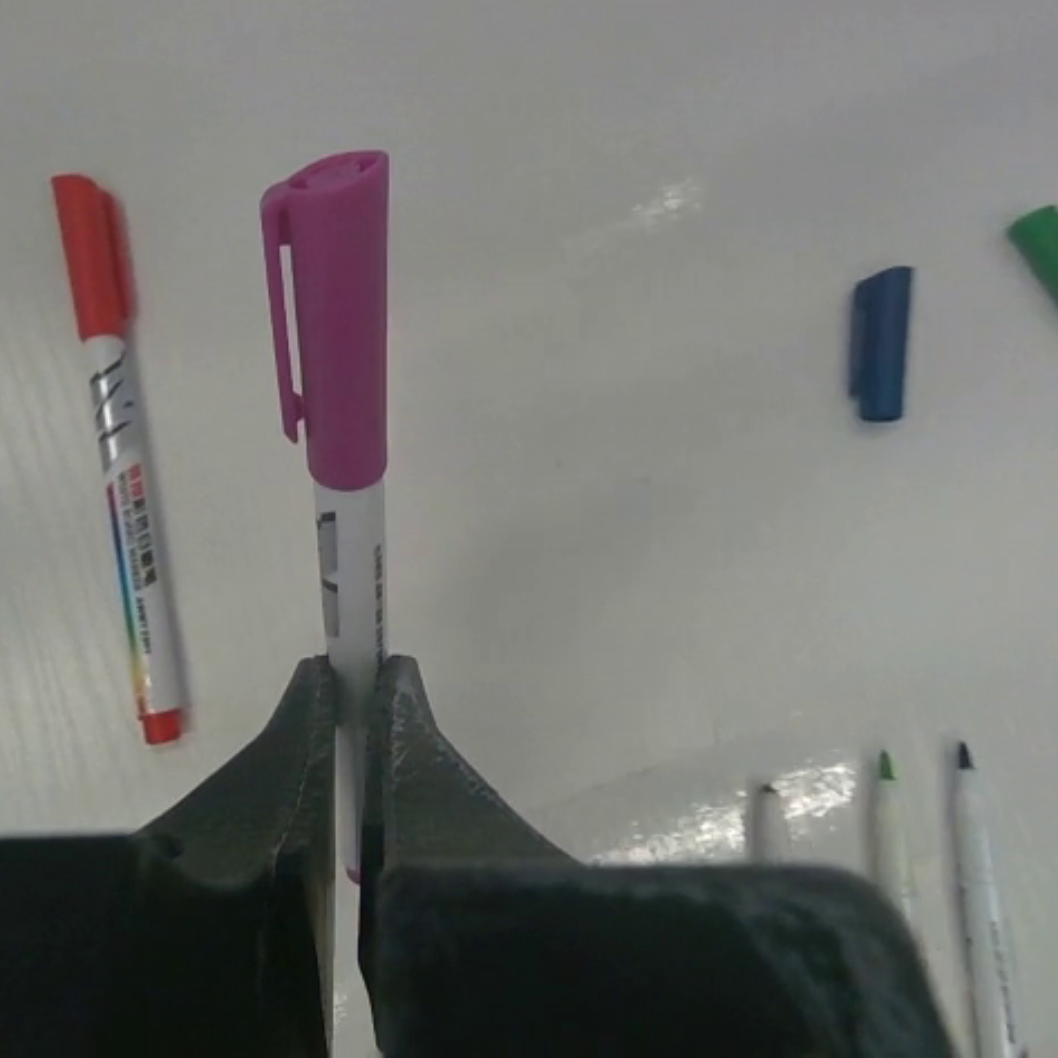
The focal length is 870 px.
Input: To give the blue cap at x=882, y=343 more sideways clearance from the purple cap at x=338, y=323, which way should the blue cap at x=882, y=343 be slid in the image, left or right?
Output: Right
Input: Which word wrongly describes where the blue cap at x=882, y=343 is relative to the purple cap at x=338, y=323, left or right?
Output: Left
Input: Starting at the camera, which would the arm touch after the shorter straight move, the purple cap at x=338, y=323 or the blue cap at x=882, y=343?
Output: The purple cap
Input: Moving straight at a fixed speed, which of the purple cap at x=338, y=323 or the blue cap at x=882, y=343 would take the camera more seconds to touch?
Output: The blue cap
